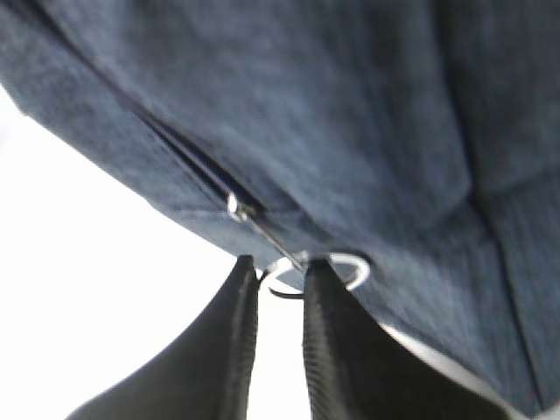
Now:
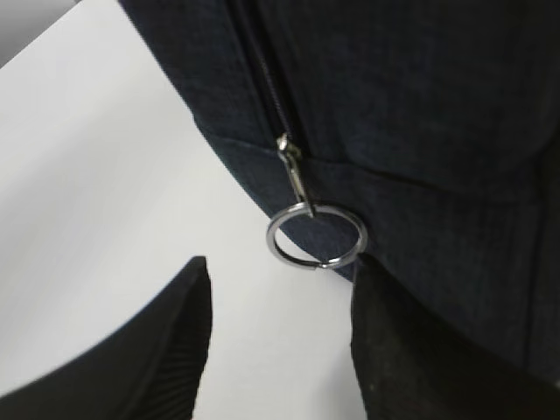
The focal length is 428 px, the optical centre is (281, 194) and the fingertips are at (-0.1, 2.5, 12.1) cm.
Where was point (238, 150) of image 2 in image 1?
[196, 219]
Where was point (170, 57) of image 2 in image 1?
[100, 156]
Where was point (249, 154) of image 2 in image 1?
[208, 220]
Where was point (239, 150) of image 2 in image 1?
[197, 219]
